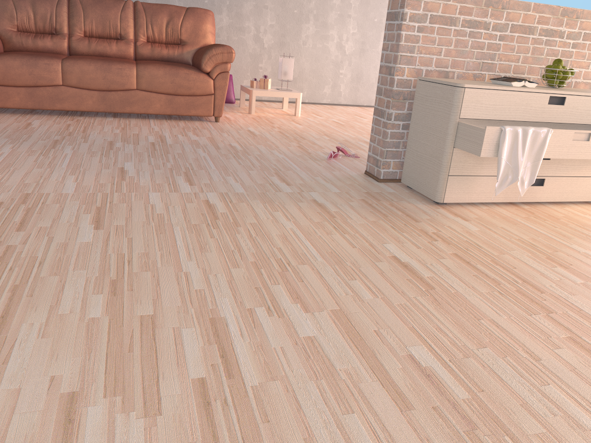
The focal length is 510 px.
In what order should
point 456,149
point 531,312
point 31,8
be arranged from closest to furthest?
point 531,312, point 456,149, point 31,8

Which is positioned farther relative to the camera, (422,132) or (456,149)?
(422,132)

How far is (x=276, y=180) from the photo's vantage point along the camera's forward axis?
2.83m

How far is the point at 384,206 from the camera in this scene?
8.34ft

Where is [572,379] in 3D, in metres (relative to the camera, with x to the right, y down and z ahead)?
(0.69, 0.39, 1.28)

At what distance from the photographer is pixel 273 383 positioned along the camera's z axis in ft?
3.81

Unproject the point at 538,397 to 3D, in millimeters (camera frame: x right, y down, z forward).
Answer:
(569, 412, 1196)

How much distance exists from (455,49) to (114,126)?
2.53 meters

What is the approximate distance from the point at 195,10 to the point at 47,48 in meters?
1.38

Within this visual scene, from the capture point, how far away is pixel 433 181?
104 inches

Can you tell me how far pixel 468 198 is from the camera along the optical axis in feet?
8.75

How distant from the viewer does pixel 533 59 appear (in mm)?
3022

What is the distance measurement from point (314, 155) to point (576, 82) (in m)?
1.70

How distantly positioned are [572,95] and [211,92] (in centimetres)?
281

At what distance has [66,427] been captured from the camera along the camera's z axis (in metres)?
0.98

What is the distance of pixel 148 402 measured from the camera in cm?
107

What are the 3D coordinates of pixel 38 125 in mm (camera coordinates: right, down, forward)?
(-1868, -698, 3718)

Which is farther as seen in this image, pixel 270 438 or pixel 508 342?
pixel 508 342

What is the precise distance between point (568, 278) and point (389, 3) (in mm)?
1777

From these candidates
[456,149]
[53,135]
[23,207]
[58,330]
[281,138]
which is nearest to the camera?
[58,330]

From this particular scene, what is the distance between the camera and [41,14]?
14.6 feet

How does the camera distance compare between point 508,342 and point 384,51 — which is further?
point 384,51

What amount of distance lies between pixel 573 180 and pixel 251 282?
2110 millimetres
